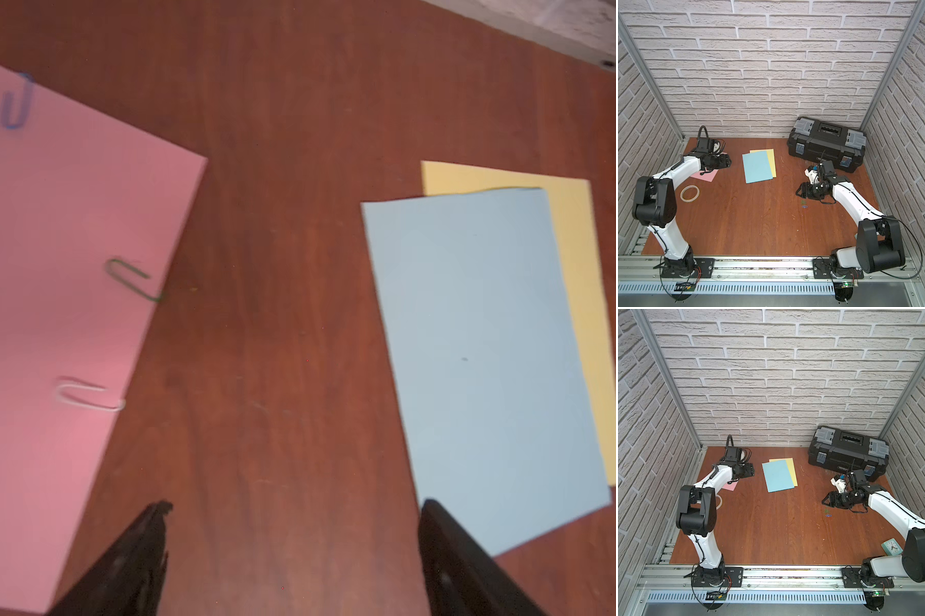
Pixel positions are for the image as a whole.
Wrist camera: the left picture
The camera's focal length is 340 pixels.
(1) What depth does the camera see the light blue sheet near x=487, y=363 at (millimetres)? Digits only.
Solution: 229
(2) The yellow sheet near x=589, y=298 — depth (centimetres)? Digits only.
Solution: 26.3
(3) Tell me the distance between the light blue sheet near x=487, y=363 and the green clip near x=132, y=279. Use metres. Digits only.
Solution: 0.219
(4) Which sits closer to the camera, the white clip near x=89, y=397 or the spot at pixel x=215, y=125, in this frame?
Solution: white clip near x=89, y=397
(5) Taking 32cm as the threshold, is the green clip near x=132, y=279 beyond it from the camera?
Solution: no
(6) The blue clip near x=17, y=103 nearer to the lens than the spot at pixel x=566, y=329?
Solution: yes
